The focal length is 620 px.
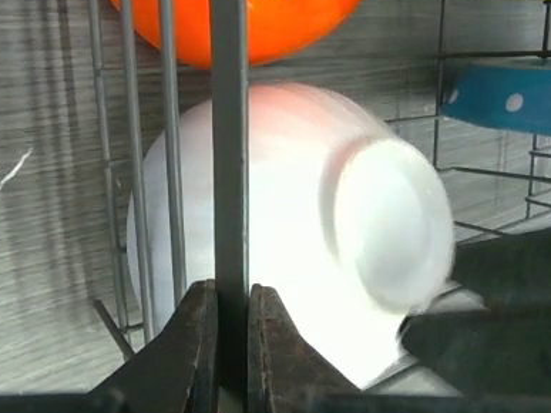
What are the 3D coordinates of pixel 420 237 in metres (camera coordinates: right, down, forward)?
(0.047, 0.010, 0.202)

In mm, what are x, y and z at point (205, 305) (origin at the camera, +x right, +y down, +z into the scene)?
(-14, 20, 122)

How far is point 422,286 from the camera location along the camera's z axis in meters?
0.203

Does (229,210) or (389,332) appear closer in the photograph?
(229,210)

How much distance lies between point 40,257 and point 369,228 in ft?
0.382

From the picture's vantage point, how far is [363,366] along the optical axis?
0.203 meters

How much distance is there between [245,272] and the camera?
127 millimetres

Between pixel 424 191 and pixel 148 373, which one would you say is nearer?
pixel 148 373

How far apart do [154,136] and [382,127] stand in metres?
0.087

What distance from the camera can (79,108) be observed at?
0.217 meters

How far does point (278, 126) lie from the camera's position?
0.608 ft

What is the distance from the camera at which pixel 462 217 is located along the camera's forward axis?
1.316ft

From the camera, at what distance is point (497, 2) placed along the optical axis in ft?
1.270

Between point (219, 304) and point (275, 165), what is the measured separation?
0.061 m

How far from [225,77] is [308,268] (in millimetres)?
78

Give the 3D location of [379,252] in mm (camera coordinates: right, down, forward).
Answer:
(32, 14, 191)

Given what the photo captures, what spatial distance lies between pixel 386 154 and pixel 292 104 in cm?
3.3

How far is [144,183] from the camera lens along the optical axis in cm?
19.8

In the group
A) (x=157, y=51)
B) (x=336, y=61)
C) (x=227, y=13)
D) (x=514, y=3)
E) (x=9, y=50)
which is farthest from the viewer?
(x=514, y=3)

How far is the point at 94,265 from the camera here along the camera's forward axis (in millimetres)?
231

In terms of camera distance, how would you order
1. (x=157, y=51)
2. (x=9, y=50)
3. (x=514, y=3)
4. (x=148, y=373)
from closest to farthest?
(x=148, y=373) → (x=9, y=50) → (x=157, y=51) → (x=514, y=3)

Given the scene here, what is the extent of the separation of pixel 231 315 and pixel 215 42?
5.5 centimetres

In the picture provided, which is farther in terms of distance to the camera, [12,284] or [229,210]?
[12,284]
